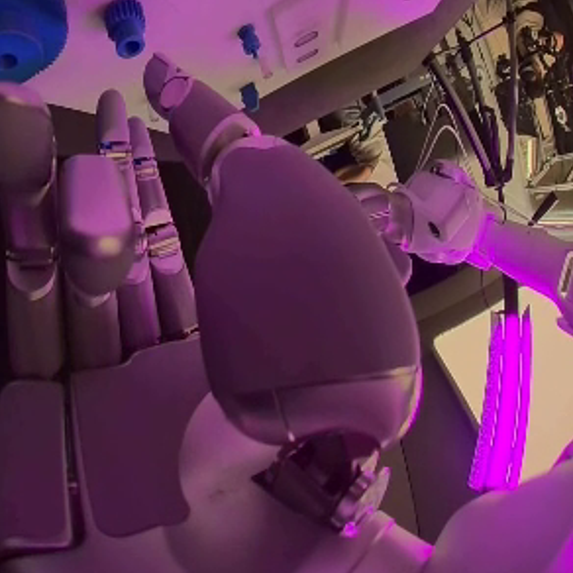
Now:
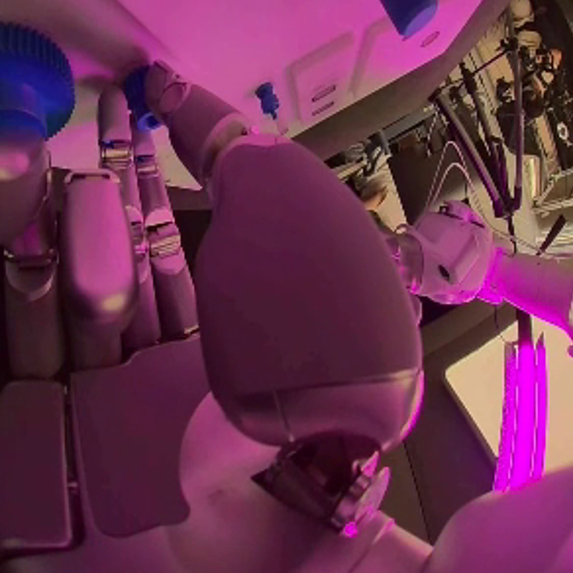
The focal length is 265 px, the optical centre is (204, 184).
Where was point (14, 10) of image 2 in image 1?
out of view
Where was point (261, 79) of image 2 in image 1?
[243, 20]
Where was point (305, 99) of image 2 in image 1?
[287, 43]
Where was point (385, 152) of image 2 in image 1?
[380, 117]
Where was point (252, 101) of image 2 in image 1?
[234, 42]
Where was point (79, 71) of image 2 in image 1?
[72, 3]
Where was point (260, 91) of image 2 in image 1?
[241, 32]
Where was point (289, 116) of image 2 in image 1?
[273, 61]
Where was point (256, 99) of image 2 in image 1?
[238, 40]
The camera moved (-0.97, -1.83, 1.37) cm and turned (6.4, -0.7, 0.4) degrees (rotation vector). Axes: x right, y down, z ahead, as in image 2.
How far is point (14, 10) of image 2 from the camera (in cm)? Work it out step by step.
In image 1: out of view, so can't triangulate
Estimated depth ≈ 6.7 cm
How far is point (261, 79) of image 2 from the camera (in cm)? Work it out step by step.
In image 1: (243, 20)
Lens distortion: too large to triangulate
Estimated depth ≈ 17.1 cm
